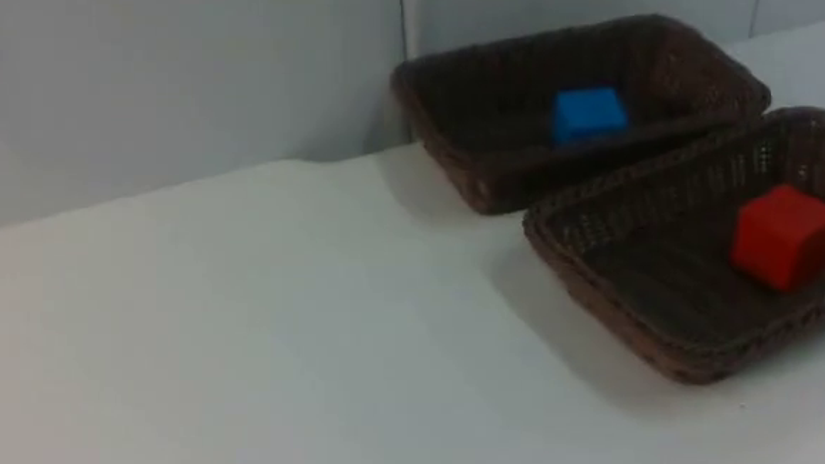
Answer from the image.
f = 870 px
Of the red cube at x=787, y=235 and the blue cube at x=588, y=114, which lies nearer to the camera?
The red cube.
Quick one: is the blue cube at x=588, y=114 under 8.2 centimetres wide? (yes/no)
Yes.
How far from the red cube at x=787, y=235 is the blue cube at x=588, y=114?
19.7 centimetres.
